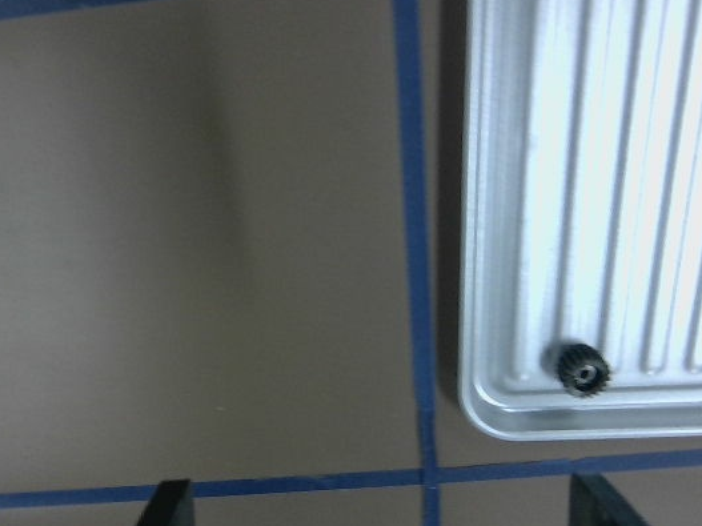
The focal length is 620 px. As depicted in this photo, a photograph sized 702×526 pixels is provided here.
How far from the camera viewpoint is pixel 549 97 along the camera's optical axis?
0.805 ft

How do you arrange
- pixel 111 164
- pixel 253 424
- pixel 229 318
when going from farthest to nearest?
pixel 253 424 → pixel 229 318 → pixel 111 164

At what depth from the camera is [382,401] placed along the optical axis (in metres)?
0.30

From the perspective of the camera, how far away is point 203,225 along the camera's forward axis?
26.8cm

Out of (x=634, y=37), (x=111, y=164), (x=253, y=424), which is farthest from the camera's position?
(x=253, y=424)

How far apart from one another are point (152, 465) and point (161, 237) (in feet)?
0.41

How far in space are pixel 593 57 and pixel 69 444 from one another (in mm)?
301

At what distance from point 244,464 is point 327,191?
14.9 centimetres

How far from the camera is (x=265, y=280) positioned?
10.91 inches

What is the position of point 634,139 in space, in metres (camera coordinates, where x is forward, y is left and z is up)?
(0.251, -0.113, 0.049)

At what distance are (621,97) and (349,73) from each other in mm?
106

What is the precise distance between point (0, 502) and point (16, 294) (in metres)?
0.13

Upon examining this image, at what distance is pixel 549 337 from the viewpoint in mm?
282

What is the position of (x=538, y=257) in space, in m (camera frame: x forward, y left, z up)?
(0.269, -0.081, 0.002)

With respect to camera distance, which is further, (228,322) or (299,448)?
(299,448)

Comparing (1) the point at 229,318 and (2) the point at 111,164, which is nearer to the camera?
(2) the point at 111,164

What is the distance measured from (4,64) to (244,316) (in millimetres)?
144

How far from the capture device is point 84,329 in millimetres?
288

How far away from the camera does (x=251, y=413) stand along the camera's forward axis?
0.992ft

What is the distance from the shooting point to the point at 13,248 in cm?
27.4

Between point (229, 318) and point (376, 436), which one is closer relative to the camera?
point (229, 318)

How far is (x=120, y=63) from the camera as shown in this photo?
0.804 ft

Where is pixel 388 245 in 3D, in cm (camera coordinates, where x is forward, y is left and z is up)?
(27.0, -1.6, 0.8)
